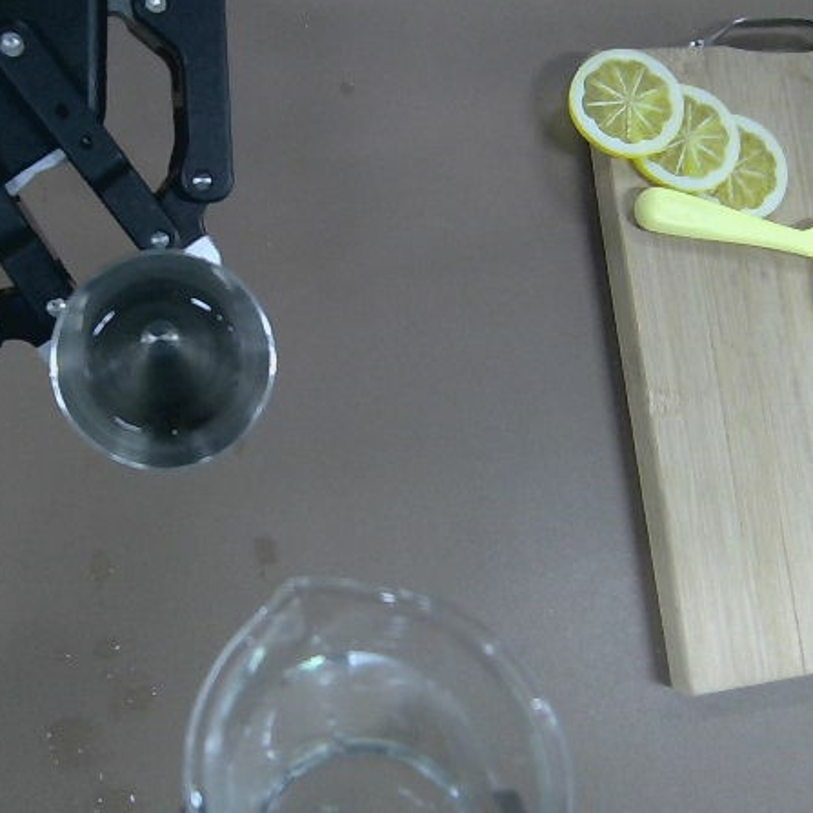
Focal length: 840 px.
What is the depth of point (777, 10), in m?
0.473
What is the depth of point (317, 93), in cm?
42.6
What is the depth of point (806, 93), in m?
0.450
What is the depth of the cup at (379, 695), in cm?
41.0
